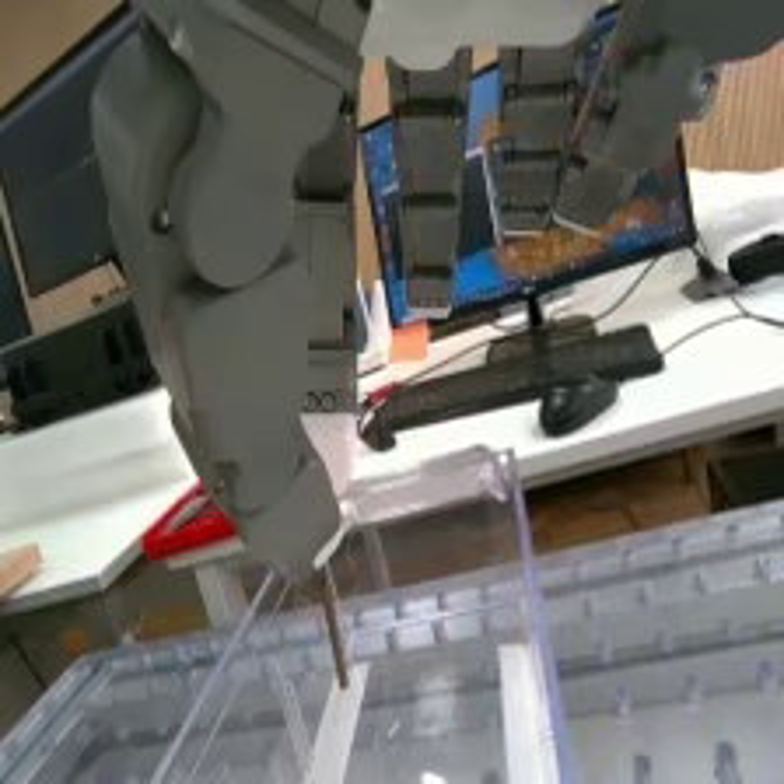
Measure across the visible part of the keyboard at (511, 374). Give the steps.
Physical span ≈ 42.8 cm
Edge pixels: (376, 413), (649, 336)
Span in pixels = √((649 - 376)² + (413 - 336)²) = 284 px
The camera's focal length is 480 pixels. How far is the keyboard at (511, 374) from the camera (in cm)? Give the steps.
Depth = focal length × physical span / span in pixels = 480 × 42.8 / 284 = 72.3 cm
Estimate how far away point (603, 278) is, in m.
1.14
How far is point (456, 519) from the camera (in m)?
0.24
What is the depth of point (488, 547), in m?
0.24
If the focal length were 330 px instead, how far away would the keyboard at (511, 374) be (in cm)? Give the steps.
Depth = focal length × physical span / span in pixels = 330 × 42.8 / 284 = 49.7 cm
